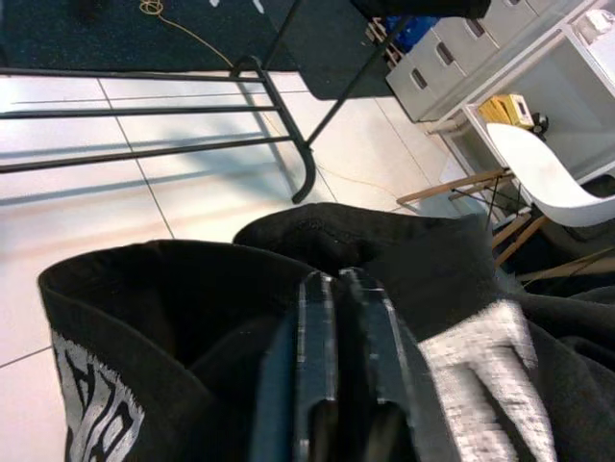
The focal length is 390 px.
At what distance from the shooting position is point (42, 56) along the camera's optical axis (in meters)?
0.953

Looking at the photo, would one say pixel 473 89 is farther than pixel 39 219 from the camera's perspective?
Yes

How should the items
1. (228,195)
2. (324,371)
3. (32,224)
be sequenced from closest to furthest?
1. (324,371)
2. (32,224)
3. (228,195)

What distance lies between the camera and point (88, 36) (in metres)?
1.047

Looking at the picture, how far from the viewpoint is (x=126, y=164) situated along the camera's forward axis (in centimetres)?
93.9

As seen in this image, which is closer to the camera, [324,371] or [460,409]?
[324,371]

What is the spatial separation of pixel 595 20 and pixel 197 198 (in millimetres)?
1460

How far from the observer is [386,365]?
2.61 inches

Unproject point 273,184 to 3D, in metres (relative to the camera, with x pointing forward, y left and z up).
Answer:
(1.155, 0.112, 0.135)

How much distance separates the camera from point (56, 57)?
0.970m

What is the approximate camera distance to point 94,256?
0.204 meters

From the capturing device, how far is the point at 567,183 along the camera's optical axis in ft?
4.089

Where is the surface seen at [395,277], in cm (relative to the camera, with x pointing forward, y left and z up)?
(11.3, -2.4, -1.4)

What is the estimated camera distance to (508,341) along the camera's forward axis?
9.5cm

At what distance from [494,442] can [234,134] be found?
115.4 cm

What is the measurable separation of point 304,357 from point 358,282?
0.086ft

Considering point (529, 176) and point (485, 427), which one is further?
point (529, 176)

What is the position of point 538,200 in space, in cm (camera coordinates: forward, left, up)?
(104.9, -61.5, 7.9)

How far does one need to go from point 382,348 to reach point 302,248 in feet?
0.231

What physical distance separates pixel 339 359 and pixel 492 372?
4.4 cm

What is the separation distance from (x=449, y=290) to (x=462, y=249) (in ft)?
0.046

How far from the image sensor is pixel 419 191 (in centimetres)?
156.1

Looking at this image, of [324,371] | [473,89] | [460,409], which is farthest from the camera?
[473,89]
